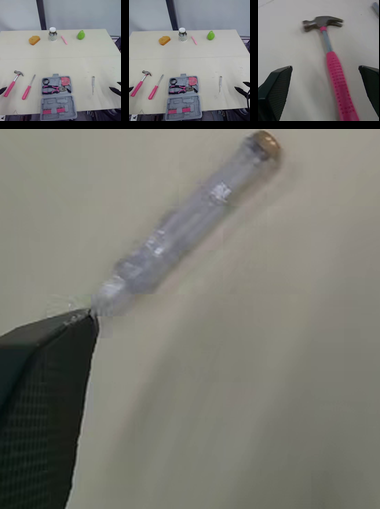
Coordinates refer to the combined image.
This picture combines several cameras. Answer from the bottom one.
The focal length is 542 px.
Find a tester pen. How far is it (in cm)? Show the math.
Pixel: (192, 221)
Edges: (170, 211), (201, 243)
Size in pixels = sqrt((201 - 170)**2 + (243 - 211)**2) = 45 px
True size ~ 1.6 cm
Depth = focal length * true size / size in pixels = 542 * 1.6 / 45 = 19.3 cm
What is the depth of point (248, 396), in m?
0.169
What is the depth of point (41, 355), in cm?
7.4
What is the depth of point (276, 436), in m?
0.162
